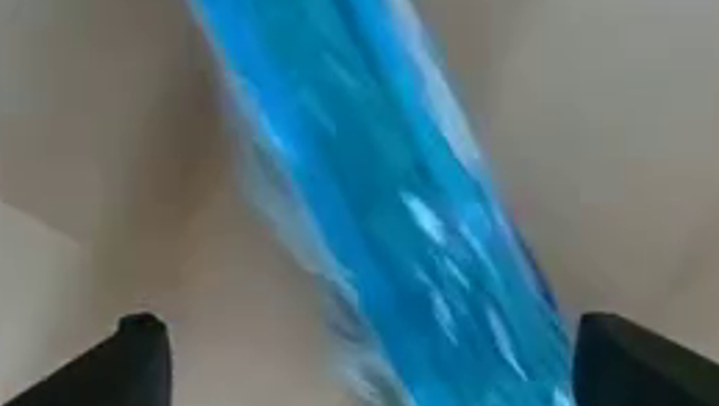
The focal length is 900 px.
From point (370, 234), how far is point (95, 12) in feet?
0.192

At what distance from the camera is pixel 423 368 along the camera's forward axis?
12.1 cm

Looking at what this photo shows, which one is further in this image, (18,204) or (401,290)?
(18,204)

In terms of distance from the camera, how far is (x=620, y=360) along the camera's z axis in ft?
0.315

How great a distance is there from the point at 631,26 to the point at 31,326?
107mm

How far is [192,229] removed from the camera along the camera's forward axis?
0.145 meters

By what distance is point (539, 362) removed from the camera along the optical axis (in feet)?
0.417

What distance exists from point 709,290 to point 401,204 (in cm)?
5.9

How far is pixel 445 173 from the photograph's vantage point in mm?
121

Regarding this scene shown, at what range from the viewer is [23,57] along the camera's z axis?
0.140m

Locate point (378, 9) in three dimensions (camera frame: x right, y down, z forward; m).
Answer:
(0.002, -0.025, 0.115)

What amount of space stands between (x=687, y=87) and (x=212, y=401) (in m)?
0.091

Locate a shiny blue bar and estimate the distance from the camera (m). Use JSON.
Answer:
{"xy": [326, 157], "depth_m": 0.116}

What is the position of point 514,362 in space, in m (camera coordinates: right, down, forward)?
(0.021, 0.022, 0.125)

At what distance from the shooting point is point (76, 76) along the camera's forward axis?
141 mm

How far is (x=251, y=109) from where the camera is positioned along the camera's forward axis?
0.111m

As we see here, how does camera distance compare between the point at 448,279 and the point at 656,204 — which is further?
the point at 656,204
